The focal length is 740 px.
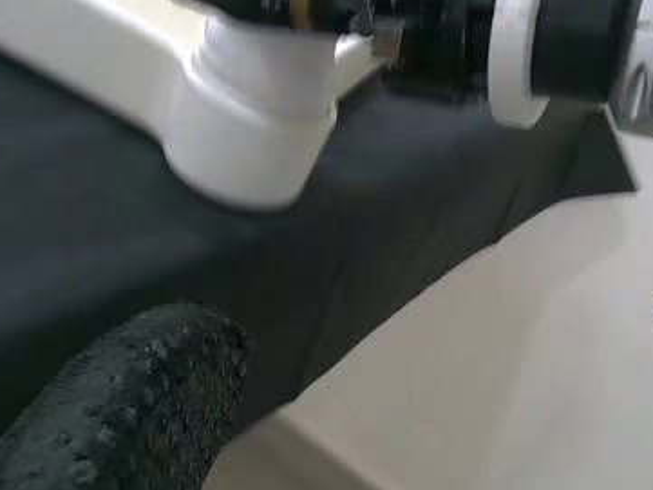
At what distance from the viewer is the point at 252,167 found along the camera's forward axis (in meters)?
0.277

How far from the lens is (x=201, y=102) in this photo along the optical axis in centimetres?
27.2

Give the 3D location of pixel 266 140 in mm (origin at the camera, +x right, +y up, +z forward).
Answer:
(-21, 38, 271)

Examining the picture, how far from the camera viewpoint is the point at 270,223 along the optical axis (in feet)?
0.948

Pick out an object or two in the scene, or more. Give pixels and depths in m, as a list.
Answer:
- socket [252,116]: 0.266 m

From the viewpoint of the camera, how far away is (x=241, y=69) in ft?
0.839

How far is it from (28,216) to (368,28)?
12.0 centimetres

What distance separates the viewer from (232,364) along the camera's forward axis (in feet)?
0.327

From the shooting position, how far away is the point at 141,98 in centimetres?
29.7

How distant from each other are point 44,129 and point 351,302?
169mm

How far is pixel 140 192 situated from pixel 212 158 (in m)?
0.028

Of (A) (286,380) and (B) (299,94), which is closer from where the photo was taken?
(B) (299,94)

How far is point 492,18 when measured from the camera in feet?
0.675

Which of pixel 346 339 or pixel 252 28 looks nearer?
pixel 252 28

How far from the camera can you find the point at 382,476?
3.016 feet

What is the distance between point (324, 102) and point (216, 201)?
56mm

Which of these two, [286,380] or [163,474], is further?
[286,380]

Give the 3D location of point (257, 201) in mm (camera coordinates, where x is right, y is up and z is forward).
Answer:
(-26, 16, 286)
